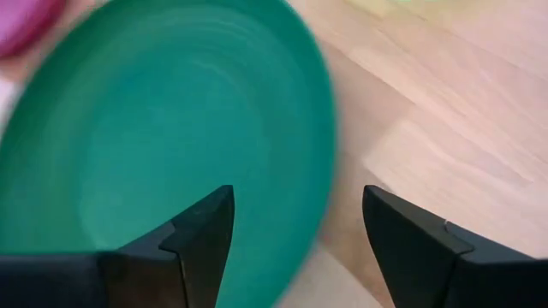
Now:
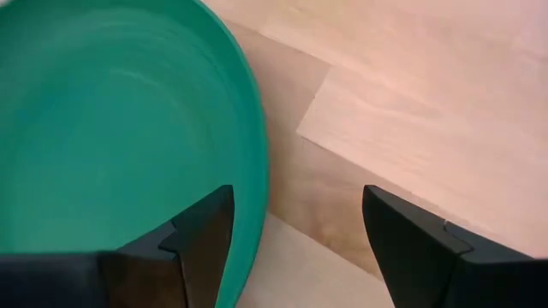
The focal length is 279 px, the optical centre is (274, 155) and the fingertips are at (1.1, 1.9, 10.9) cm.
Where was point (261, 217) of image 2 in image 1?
[307, 242]
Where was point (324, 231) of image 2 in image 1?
[366, 270]
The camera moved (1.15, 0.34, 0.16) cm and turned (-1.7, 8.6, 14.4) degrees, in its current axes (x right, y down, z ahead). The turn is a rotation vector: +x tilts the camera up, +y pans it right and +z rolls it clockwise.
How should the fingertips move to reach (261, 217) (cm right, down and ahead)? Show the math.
Same point in image 1: (307, 242)
Lens distortion: small
With the camera's turn undone = (307, 242) rotated by (1.7, -8.6, -14.4) degrees = (284, 227)
Shift in x = 284 - 261 = 23 px
Pixels from centre = 284 - 274 = 10 px
Depth = (focal length * move right - pixels from centre * move ahead) / shift = (279 * 1.15 - 10 * 0.16) / 23 = (320.85 - 1.6) / 23 = 319.25 / 23 = 13.9 cm
Right of the camera = (x - centre x) * depth / focal length = (261 - 274) * 13.9 / 279 = -0.6 cm
Down from the camera = (y - centre y) * depth / focal length = (217 - 155) * 13.9 / 279 = 3.1 cm
From the fingertips = (right, down, depth) - fingertips = (-0.6, 3.1, 13.9) - (1.1, 1.9, 10.9) = (-1.7, 1.2, 3.0) cm
Between the fingers? no
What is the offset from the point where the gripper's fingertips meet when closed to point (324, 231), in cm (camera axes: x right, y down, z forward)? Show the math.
Same point in image 1: (366, 270)
Lens distortion: small
With the camera's turn undone = (366, 270) rotated by (1.7, -8.6, -14.4) degrees = (344, 236)
Shift in x = 344 - 324 = 20 px
Pixels from centre = 344 - 274 = 70 px
Depth = (focal length * move right - pixels from centre * move ahead) / shift = (279 * 1.15 - 70 * 0.16) / 20 = (320.85 - 11.2) / 20 = 309.65 / 20 = 15.5 cm
Right of the camera = (x - centre x) * depth / focal length = (324 - 274) * 15.5 / 279 = 2.8 cm
Down from the camera = (y - centre y) * depth / focal length = (231 - 155) * 15.5 / 279 = 4.2 cm
From the fingertips = (right, down, depth) - fingertips = (2.8, 4.2, 15.5) - (1.1, 1.9, 10.9) = (1.7, 2.3, 4.6) cm
Between the fingers? no
